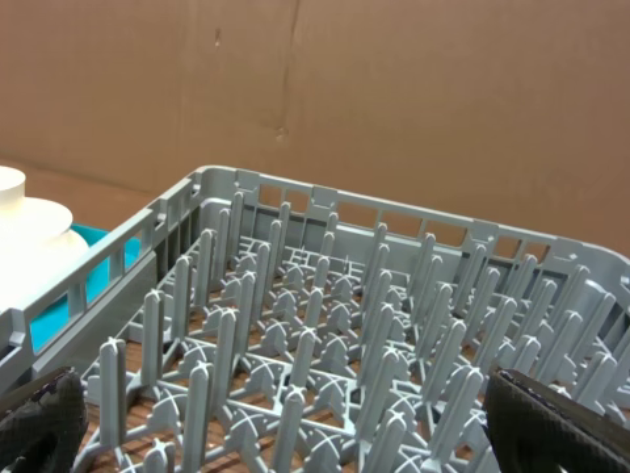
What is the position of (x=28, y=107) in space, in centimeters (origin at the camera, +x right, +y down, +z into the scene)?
(-44.9, -20.2, 63.1)

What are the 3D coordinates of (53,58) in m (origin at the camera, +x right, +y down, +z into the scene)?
(-0.386, -0.262, 0.596)

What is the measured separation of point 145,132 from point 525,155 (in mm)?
515

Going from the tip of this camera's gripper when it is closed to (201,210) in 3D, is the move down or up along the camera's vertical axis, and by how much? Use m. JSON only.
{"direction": "up", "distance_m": 0.064}

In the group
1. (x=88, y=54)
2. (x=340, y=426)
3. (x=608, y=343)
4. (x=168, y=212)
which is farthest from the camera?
(x=88, y=54)

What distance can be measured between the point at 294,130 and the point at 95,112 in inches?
12.13

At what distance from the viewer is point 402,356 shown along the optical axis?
14.91 inches

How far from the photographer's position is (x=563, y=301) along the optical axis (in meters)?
0.494

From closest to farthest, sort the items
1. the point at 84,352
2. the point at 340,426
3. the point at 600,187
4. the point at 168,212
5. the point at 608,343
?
the point at 84,352 < the point at 340,426 < the point at 168,212 < the point at 608,343 < the point at 600,187

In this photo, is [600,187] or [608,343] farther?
[600,187]

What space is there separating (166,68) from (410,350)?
47.9 centimetres

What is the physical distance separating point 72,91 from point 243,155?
0.280 m

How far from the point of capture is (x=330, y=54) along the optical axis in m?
0.533

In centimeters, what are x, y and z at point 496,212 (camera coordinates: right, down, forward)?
(23.3, -3.1, 56.4)

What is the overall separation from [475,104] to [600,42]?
136 millimetres

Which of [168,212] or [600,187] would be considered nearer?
[168,212]

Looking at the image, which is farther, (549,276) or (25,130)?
(25,130)

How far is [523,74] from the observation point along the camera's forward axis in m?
0.506

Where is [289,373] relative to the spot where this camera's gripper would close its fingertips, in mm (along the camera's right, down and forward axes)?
(-14, 73, 239)

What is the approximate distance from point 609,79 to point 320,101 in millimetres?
326

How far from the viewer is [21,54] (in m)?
0.602

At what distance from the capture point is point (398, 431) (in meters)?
0.215

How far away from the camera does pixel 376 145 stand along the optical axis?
56.2 cm

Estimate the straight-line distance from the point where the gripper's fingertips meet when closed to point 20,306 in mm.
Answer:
201

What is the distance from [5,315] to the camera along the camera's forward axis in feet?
0.710

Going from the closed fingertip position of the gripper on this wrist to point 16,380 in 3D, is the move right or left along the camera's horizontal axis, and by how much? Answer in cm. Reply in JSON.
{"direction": "left", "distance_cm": 16.0}

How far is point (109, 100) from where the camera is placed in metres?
0.604
